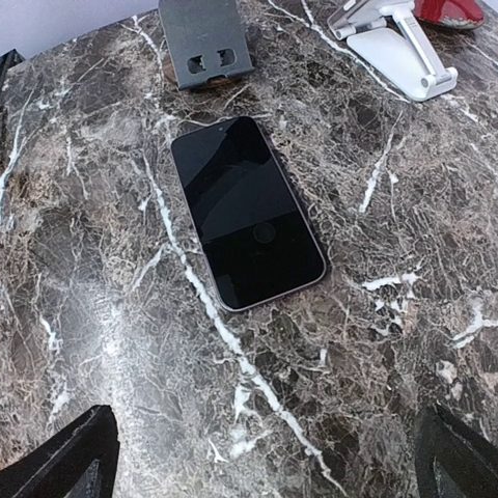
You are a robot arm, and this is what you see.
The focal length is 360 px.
I'm trying to aim at the white folding phone stand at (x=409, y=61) — tell me the sideways and up/down shift. Reply in plain English.
14 centimeters right and 13 centimeters up.
how far forward must the claw go to be level with the white folding phone stand
Reply in plain English.
Roughly 28 centimeters ahead of the tips.
